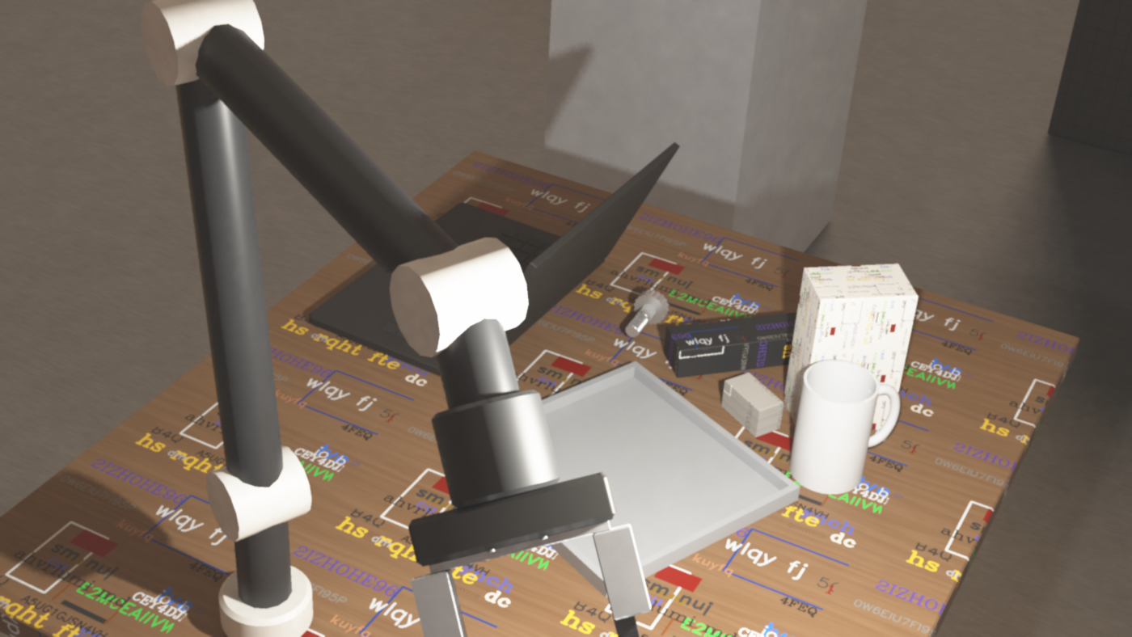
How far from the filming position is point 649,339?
1844 mm

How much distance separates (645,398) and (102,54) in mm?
2576

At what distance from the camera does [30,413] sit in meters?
2.78

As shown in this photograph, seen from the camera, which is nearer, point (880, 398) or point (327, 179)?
point (327, 179)

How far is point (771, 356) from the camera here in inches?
71.00

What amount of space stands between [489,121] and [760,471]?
220.4 centimetres

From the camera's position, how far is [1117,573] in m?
2.58

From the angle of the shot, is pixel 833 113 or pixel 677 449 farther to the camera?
pixel 833 113

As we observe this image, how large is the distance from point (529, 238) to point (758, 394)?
406 mm

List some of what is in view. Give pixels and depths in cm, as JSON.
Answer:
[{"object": "box", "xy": [730, 344], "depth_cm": 178.0}, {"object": "bolt", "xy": [648, 311], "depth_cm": 184.4}]

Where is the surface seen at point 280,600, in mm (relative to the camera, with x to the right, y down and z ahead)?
(-245, 243, 1420)

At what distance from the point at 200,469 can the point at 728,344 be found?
0.57m

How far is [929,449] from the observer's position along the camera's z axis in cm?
170.6

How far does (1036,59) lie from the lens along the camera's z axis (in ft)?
13.69

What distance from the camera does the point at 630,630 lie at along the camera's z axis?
1030 millimetres

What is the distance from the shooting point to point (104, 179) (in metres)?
3.43

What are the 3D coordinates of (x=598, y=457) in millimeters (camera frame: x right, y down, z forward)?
(33, 140, 1662)

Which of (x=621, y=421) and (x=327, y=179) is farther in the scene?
(x=621, y=421)
